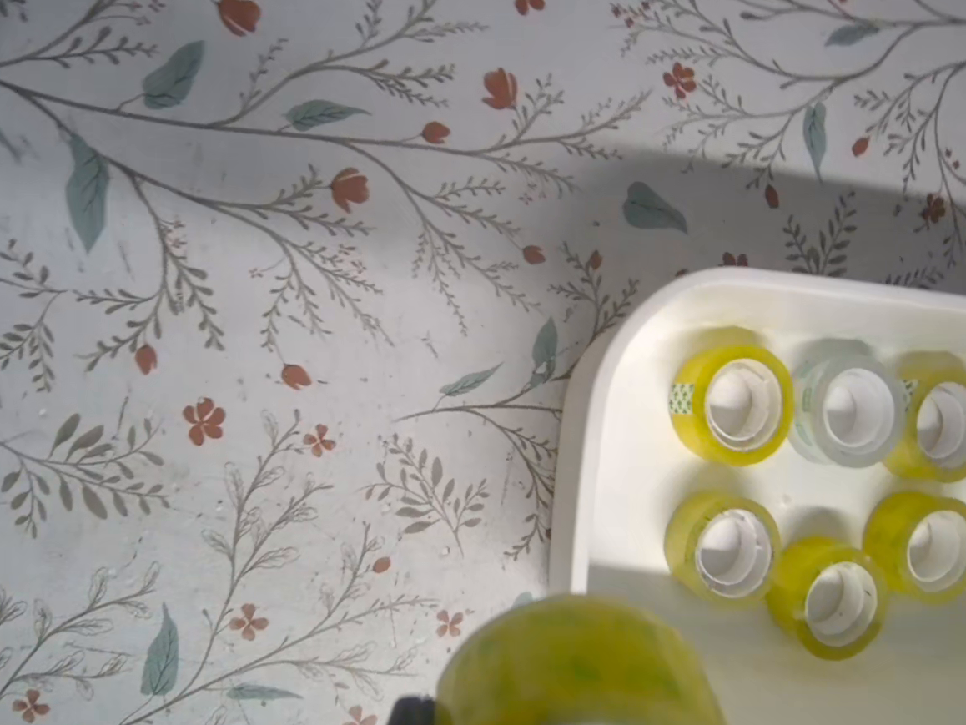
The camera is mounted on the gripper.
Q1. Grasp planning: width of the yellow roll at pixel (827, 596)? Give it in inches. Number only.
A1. 2.0

